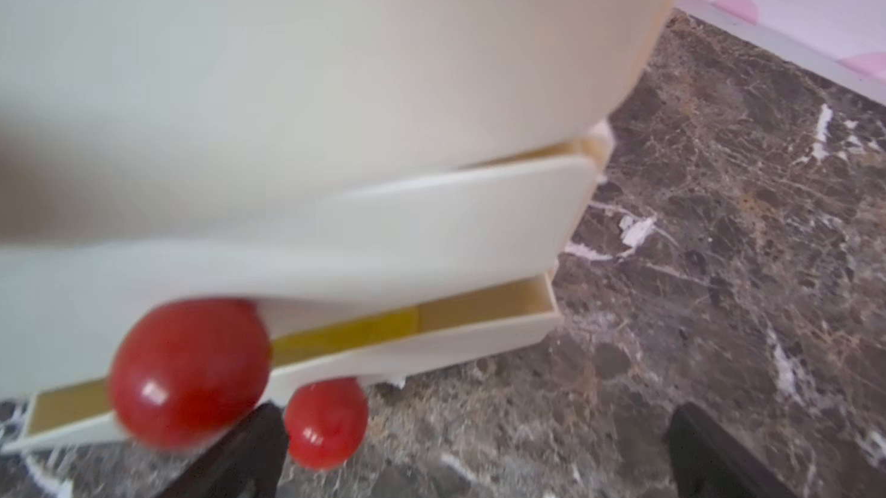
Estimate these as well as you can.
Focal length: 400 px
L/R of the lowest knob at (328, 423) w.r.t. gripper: left
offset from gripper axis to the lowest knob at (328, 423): left 5.1cm, down 4.1cm
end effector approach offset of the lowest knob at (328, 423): 3.0cm
